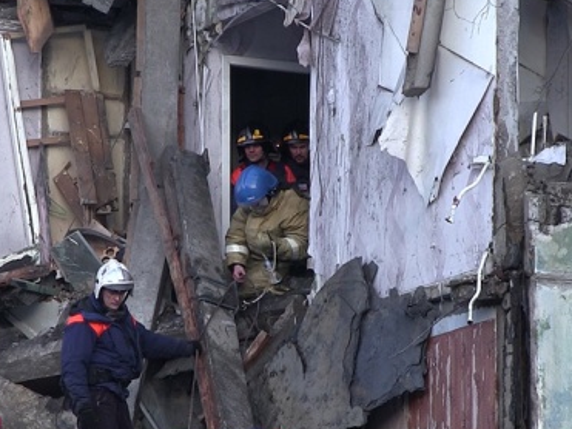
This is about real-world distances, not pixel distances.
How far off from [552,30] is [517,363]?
3.63 meters

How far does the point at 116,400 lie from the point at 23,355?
2207 mm

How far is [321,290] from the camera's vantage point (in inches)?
500

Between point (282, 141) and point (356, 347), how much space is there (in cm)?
320

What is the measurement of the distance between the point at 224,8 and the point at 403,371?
15.0 ft

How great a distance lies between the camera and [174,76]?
1503cm

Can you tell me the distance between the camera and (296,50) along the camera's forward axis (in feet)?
50.6

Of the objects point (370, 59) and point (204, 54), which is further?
point (204, 54)

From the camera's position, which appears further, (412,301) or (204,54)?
(204,54)

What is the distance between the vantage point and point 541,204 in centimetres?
1033

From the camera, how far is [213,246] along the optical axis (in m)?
13.7

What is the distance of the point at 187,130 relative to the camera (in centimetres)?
1544

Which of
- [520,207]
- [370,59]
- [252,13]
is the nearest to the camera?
[520,207]

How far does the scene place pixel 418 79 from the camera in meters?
11.3

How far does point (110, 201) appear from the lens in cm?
1538

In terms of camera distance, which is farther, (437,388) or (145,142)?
(145,142)

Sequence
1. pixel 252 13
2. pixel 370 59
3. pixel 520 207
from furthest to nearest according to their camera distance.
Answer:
pixel 252 13 > pixel 370 59 > pixel 520 207

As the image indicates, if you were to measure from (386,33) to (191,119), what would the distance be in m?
3.59

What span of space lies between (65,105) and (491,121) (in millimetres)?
5830

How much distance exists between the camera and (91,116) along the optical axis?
15539mm

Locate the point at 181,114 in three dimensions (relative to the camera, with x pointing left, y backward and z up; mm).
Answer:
(935, -15443, 887)

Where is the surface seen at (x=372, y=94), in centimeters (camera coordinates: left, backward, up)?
(-62, -1237, 85)

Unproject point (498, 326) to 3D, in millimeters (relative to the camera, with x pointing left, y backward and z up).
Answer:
(-1278, -10432, -671)
